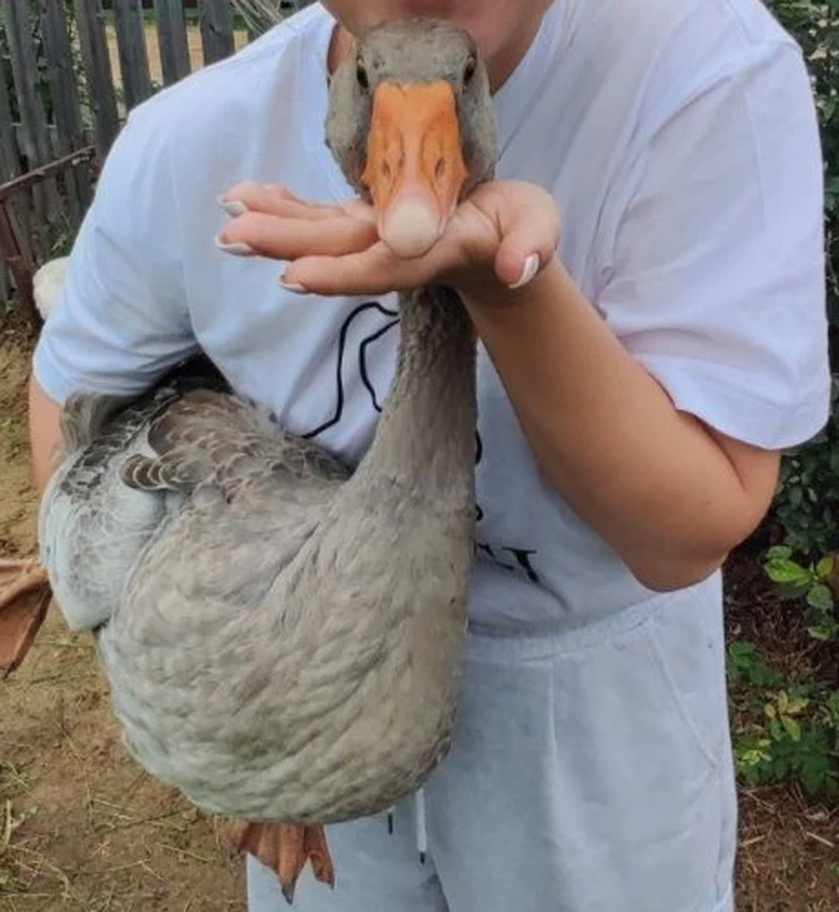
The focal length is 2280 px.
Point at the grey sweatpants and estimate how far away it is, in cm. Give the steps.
Position in the image: (565, 781)
Edges: (252, 909), (725, 690)
Size in pixels = √((725 − 252)² + (909 − 690)²) = 521 px
Actual size ≈ 32.0 cm
Distance from the camera = focal length × actual size / size in pixels = 2280 × 32.0 / 521 = 140.0 cm
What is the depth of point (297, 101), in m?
1.246
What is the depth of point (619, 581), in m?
1.314
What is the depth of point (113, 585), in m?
1.332
